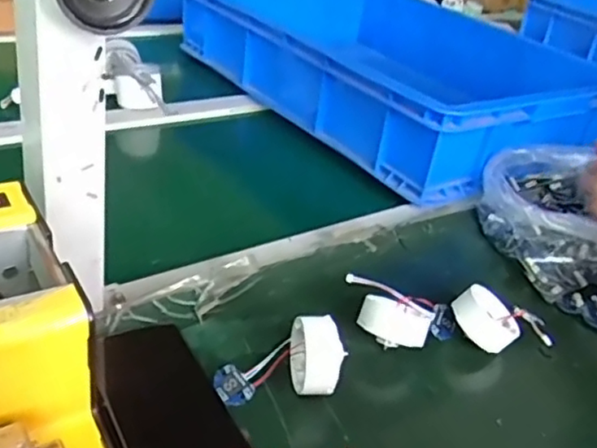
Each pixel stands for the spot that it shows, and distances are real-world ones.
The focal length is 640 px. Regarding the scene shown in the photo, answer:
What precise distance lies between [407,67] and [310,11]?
232 mm

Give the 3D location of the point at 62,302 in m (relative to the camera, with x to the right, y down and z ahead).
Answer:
(-0.105, 0.035, 0.283)

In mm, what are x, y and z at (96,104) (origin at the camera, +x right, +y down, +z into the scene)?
(-123, -73, 390)

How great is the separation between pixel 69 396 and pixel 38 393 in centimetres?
1.5

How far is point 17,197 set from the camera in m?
0.345

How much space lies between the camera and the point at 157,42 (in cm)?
111.7

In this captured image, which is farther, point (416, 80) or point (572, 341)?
point (416, 80)

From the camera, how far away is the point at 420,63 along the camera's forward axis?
113.0cm

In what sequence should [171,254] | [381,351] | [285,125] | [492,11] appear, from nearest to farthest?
[381,351] → [285,125] → [171,254] → [492,11]

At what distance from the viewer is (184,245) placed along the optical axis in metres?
1.077

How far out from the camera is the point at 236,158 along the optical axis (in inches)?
37.79

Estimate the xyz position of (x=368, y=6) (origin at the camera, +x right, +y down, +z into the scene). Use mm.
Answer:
(127, -397, 1170)

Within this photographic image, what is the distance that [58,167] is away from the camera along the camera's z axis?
39.7cm

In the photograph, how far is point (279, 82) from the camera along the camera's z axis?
88.5 cm

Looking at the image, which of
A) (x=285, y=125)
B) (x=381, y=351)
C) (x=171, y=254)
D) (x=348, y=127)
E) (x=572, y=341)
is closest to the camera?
(x=381, y=351)

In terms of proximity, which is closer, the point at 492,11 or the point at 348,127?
the point at 348,127

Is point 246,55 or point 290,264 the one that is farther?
point 246,55

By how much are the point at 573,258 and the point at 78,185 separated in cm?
46.3

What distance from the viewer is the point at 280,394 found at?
452 millimetres

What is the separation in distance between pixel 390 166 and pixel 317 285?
235 millimetres

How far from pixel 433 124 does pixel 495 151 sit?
0.113 m

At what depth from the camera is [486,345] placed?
1.664ft

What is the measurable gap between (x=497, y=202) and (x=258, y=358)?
0.330 metres
